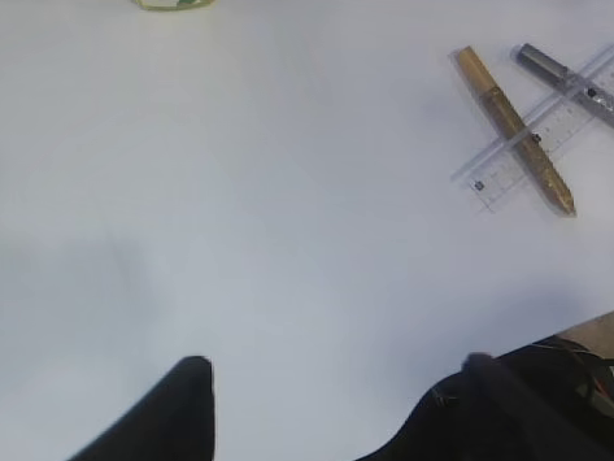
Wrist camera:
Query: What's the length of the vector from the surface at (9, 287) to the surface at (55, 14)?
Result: 17.1 cm.
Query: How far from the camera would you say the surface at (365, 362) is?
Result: 38.6 cm.
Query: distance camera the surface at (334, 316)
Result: 38.9 cm.
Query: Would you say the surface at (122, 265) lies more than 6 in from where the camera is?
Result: Yep.
